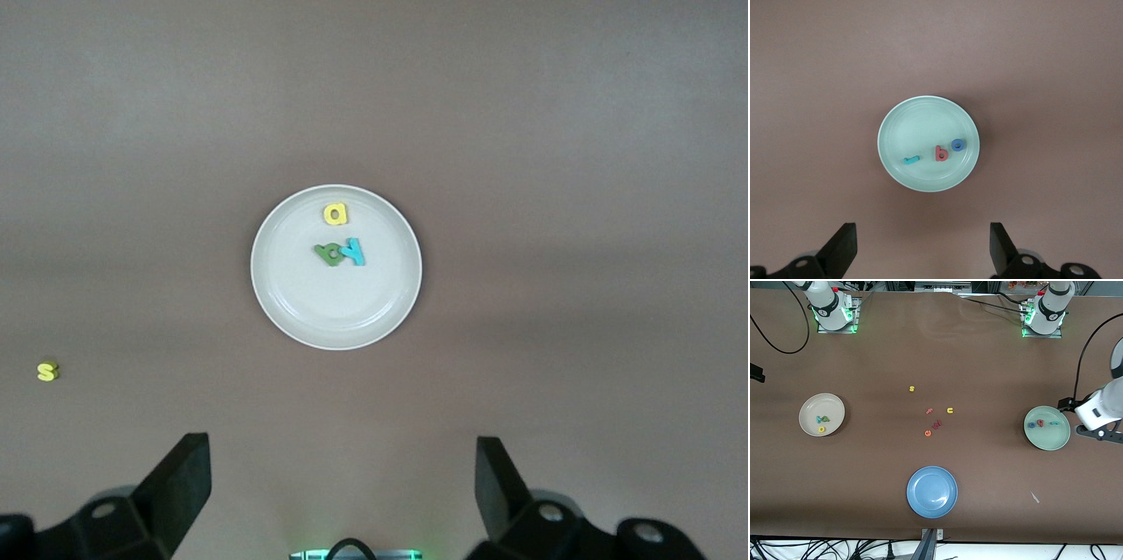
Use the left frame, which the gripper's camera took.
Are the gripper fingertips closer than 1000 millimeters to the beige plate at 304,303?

Yep.

